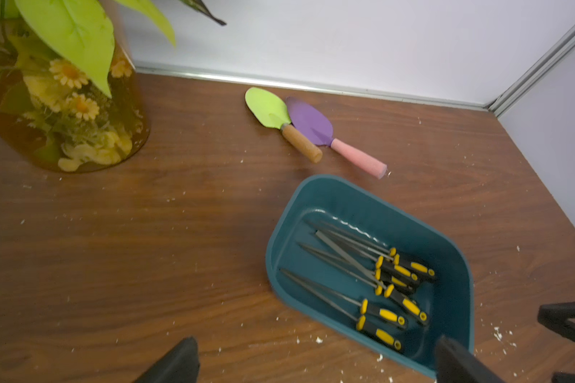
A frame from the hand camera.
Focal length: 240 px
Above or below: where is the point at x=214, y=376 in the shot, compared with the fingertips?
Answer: below
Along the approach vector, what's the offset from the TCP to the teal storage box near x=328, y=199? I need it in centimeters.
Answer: 24.6
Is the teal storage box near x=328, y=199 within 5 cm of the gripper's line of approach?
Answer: no
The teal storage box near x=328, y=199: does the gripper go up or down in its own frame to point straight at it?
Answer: down
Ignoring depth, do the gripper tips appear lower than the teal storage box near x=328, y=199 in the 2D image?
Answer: yes
